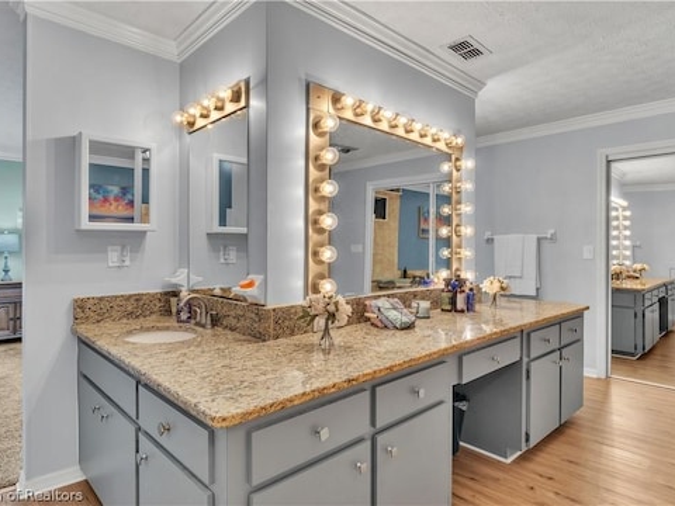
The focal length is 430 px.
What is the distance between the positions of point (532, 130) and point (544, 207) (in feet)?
2.67

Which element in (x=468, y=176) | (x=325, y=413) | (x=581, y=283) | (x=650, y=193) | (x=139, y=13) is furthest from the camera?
(x=650, y=193)

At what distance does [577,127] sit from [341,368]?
4.07 m

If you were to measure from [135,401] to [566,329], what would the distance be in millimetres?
2675

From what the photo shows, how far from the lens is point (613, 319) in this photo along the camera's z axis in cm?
507

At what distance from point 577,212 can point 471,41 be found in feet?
8.20

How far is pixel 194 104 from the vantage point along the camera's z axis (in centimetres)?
239

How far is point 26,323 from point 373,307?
176cm

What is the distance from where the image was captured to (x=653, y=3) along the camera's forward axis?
95.1 inches

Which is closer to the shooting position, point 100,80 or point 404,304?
point 100,80

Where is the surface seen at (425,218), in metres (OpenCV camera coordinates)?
(0.59, -0.23, 3.00)

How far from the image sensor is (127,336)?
1937mm

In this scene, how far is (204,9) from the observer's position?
2.14m

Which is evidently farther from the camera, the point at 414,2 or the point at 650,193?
the point at 650,193

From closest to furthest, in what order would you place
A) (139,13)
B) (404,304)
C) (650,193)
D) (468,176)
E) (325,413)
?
(325,413) → (139,13) → (404,304) → (468,176) → (650,193)

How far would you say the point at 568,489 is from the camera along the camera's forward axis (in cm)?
231

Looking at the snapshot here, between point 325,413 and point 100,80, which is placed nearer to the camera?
point 325,413

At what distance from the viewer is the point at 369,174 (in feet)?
8.27

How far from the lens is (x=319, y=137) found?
222 cm

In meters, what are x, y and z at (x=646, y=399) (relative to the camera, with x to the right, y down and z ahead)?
(2.49, 1.20, 3.75)

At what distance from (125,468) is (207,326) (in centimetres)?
75

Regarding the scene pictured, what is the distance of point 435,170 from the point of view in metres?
3.06

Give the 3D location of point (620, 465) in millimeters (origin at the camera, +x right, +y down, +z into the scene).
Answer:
(1594, 1211, 2600)
